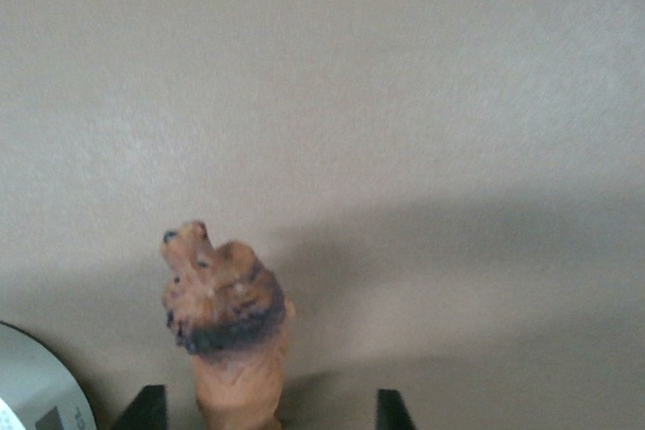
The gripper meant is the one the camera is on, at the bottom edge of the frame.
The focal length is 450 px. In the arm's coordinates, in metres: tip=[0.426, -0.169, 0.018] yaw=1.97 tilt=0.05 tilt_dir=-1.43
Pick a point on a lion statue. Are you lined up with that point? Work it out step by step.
Lion statue: at (227, 343)
Spot straight below the gripper: (271, 424)
Gap right in the picture ≈ -0.007 m
Gap up in the picture ≈ 0.042 m
Picture right, in the arm's axes = (cos(yaw), sin(yaw)) = (cos(1.97), sin(1.97)) = (-0.389, 0.921)
Picture up, in the arm's axes = (-sin(yaw), cos(yaw)) = (-0.921, -0.389)
Move = gap right × picture right + gap up × picture up = -0.007 × (-0.389, 0.921) + 0.042 × (-0.921, -0.389) = (-0.036, -0.023) m
Target = tip + move = (0.426, -0.169) + (-0.036, -0.023) = (0.390, -0.192) m
Length of the move = √((-0.036)² + (-0.023)²) = 0.043 m
Lined up (within 0.02 m)? 0.043 ≥ 0.02, so no
